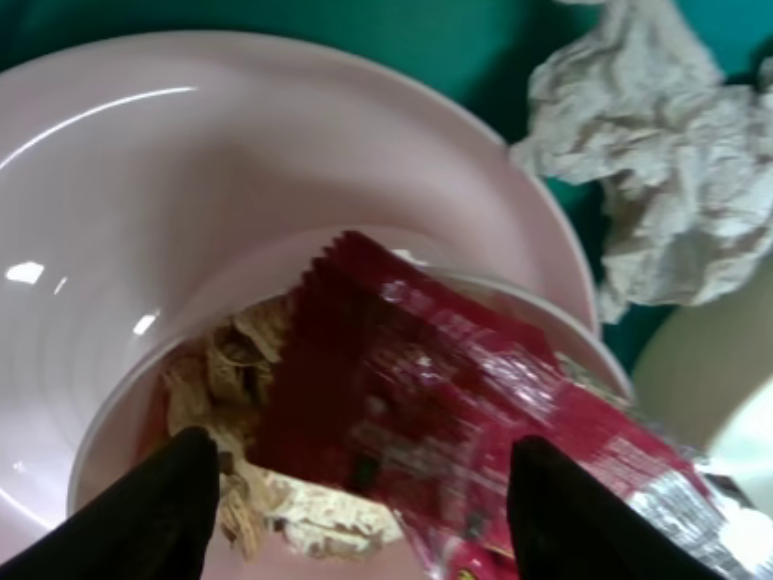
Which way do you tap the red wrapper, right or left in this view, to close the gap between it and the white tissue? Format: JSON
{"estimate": "right"}
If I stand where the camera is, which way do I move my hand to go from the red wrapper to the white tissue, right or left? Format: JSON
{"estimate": "right"}
